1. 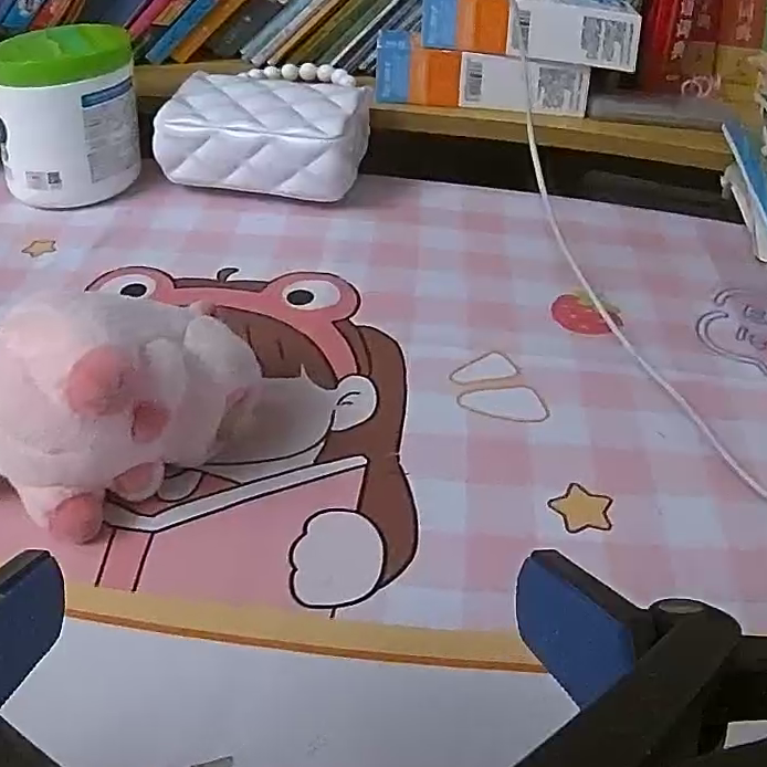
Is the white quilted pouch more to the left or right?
left
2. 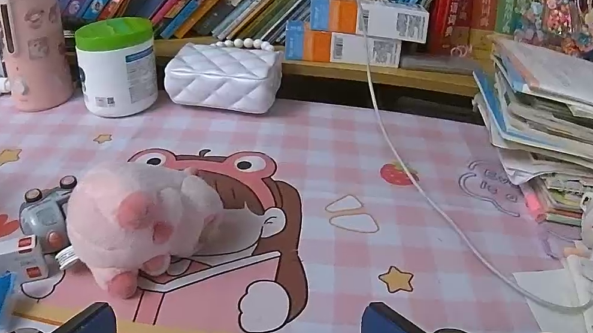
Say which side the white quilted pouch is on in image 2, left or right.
left
